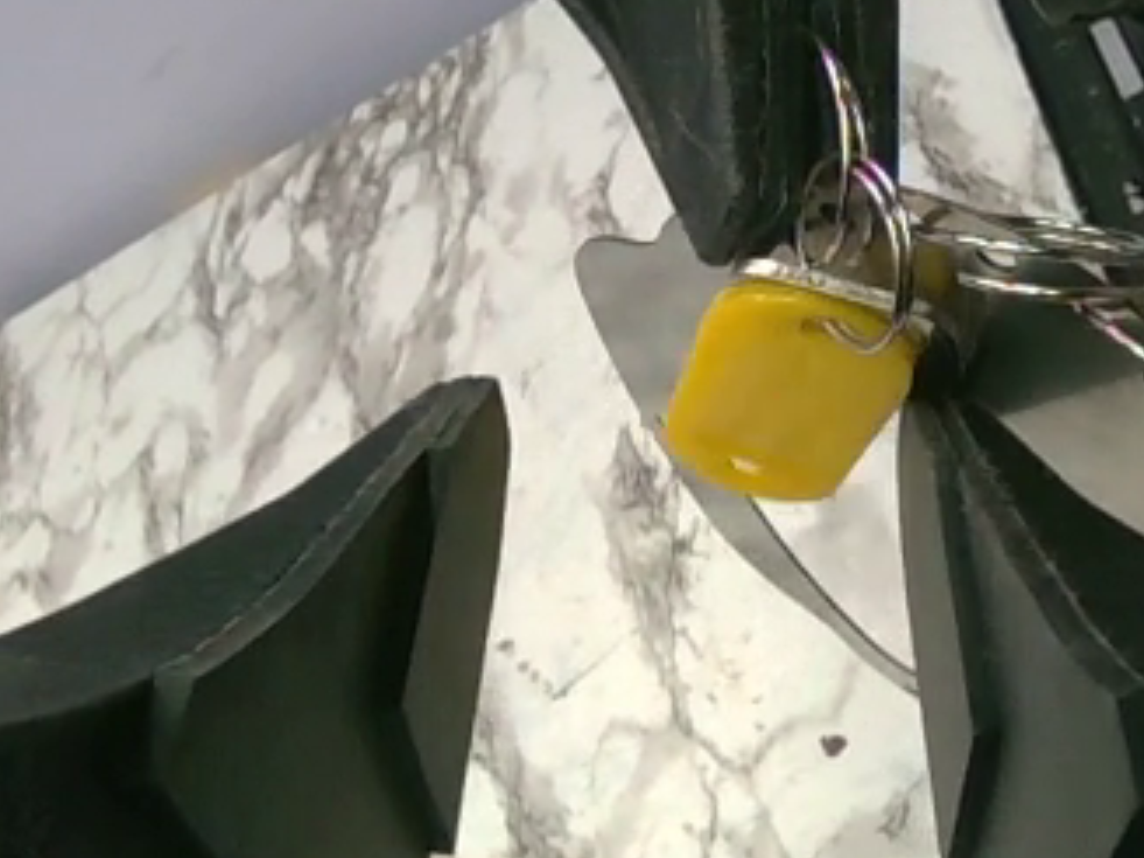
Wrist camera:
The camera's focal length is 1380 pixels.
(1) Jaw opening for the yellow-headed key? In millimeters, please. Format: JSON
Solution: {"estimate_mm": 20}
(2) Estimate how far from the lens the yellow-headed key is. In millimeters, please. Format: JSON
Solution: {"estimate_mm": 133}
